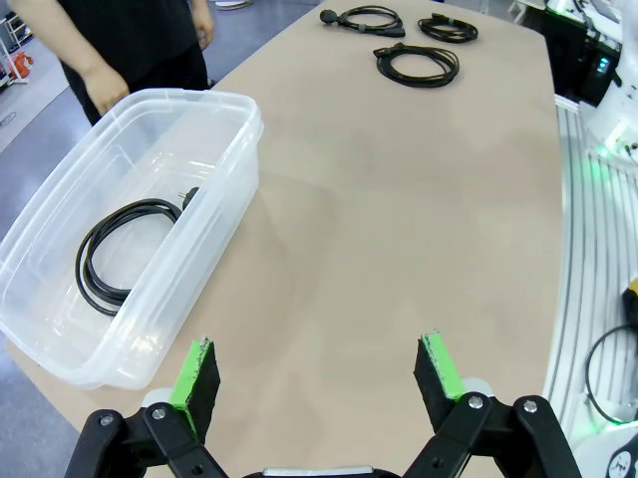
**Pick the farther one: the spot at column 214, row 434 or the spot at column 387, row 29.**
The spot at column 387, row 29.

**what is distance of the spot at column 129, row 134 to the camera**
About 414 millimetres.

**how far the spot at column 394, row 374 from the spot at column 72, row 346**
About 344 millimetres.

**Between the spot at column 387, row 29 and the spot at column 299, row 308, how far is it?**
About 638 millimetres.

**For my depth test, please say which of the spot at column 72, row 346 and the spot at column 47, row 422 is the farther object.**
The spot at column 47, row 422.

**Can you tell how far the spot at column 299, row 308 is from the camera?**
About 359 millimetres.

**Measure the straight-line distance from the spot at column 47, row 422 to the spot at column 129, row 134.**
About 1432 millimetres.

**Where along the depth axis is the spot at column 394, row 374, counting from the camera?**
About 317 millimetres.

